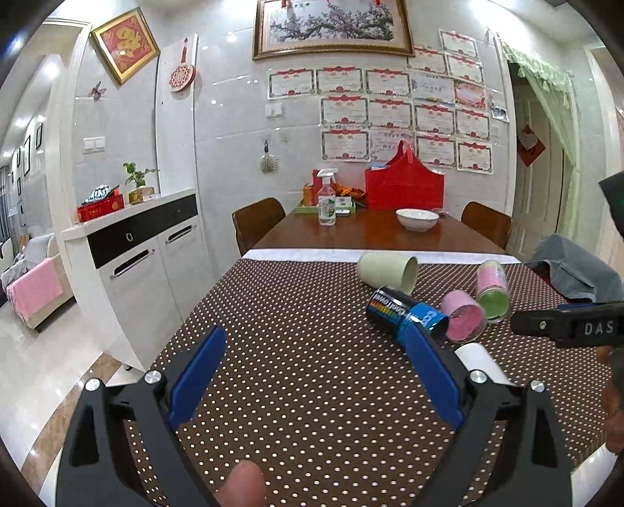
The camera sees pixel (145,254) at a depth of 100 cm.
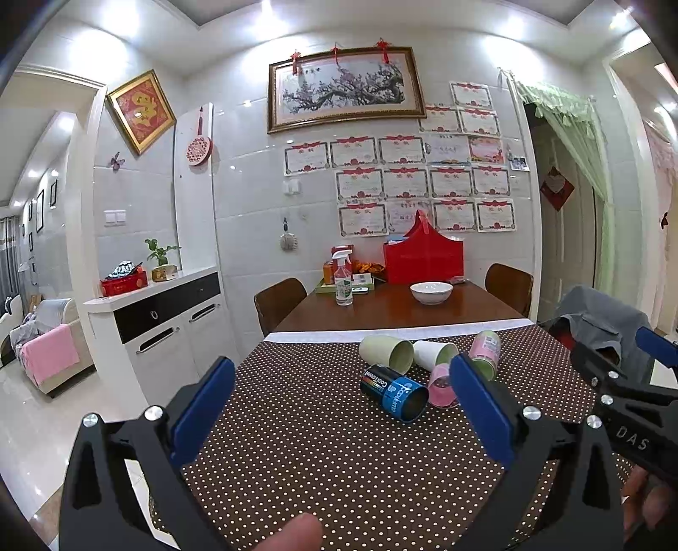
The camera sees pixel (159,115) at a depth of 124 cm.
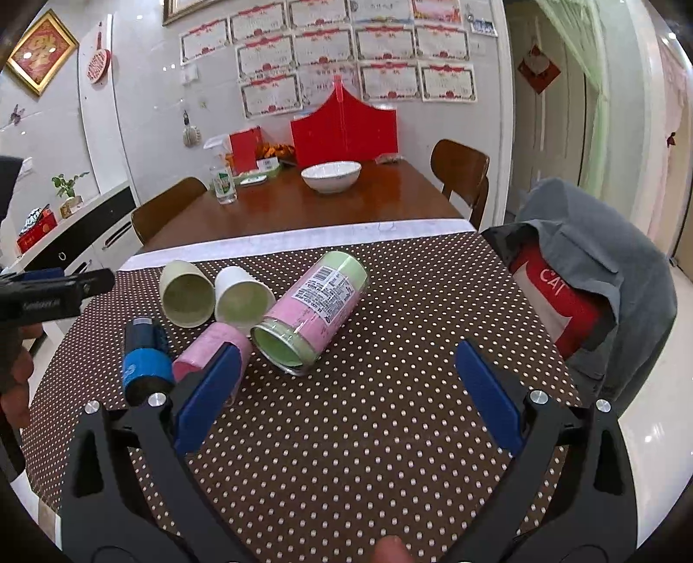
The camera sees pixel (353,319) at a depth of 31 cm.
